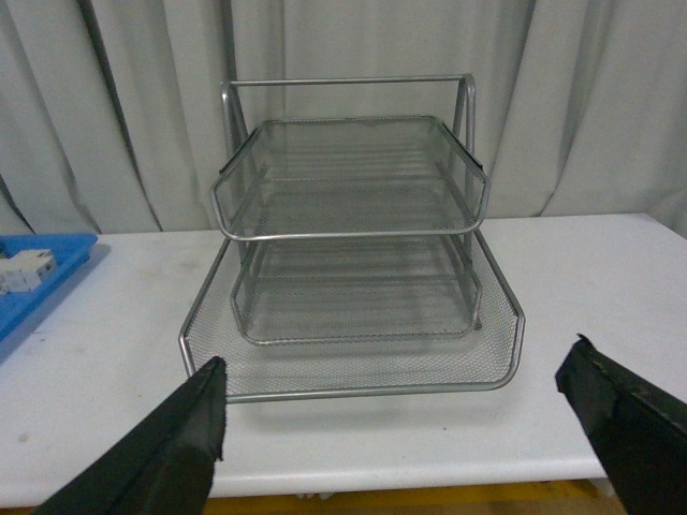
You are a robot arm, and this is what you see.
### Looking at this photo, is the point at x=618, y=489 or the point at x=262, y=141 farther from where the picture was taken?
The point at x=262, y=141

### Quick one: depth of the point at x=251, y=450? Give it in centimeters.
37.5 cm

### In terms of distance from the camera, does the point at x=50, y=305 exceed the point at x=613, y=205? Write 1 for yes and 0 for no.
0

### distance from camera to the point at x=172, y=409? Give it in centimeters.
7.9 cm

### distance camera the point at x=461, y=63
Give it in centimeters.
61.7 cm

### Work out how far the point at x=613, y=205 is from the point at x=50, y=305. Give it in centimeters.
89.0 cm

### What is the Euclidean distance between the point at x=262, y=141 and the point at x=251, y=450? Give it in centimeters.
44.2 cm

